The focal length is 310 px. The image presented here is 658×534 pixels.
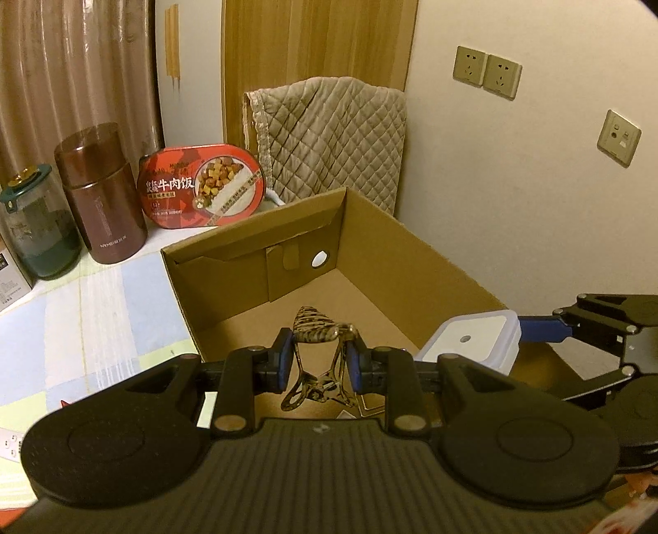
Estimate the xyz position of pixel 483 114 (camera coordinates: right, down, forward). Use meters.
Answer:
(0.380, -0.345, 0.591)

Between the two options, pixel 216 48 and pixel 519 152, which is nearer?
pixel 216 48

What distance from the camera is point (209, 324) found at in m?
0.335

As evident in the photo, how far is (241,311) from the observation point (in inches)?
14.04

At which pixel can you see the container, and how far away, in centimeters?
[473,339], 17.3 centimeters

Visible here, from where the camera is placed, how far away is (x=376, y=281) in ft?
1.196

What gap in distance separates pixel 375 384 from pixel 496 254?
2.471 ft

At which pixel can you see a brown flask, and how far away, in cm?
(100, 197), 33.5 cm

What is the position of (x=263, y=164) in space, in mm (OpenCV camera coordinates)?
(-108, -180, 546)

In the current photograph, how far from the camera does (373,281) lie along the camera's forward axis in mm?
369

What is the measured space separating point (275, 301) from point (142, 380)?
0.304m

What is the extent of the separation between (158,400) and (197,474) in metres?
0.027

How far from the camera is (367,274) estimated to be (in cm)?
37.4

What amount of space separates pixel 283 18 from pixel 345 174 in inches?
14.69

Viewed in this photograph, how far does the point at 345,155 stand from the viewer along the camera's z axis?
65.4 cm

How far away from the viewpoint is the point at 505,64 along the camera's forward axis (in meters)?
0.481

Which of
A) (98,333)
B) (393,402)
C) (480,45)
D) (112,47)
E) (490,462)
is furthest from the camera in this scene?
(112,47)

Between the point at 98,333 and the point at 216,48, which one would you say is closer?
the point at 98,333

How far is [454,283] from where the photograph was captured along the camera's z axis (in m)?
0.262

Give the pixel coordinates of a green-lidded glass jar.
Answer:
(36, 229)

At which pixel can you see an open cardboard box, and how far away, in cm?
[431, 266], 28.1 cm

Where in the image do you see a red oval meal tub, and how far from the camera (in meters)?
(202,185), 0.441 meters
